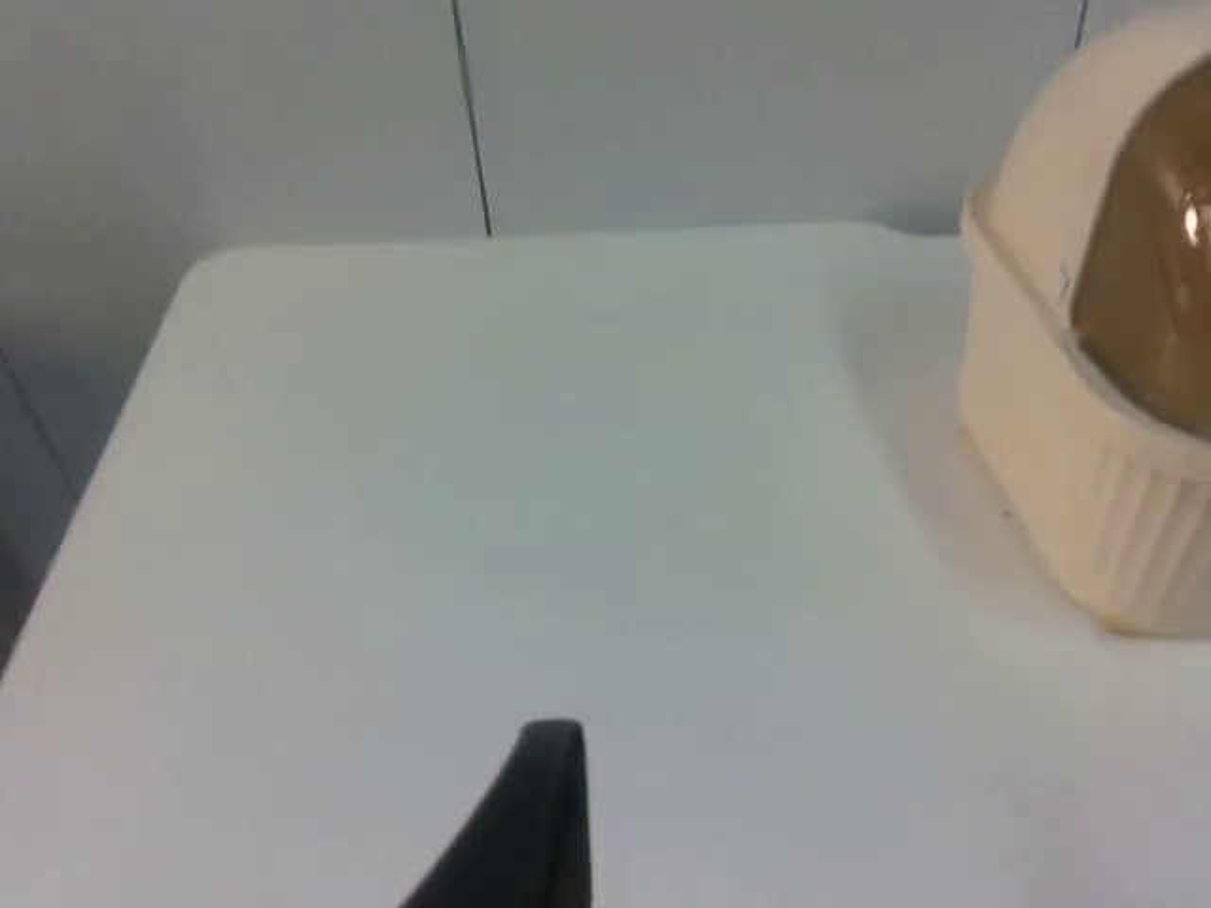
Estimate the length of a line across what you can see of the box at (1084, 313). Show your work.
Actual span ≈ 25.4 cm
Endpoints: (1084, 50), (1084, 606)
Apparent span = 606 − 50 = 556 px
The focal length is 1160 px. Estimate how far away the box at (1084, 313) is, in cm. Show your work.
Distance = focal length × actual span / apparent span = 1160 × 25.4 / 556 = 53.0 cm
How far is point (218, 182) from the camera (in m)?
0.827
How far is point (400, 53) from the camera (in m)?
0.765
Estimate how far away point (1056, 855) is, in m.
0.465
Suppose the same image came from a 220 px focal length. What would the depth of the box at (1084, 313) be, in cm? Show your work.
Distance = focal length × actual span / apparent span = 220 × 25.4 / 556 = 10.1 cm
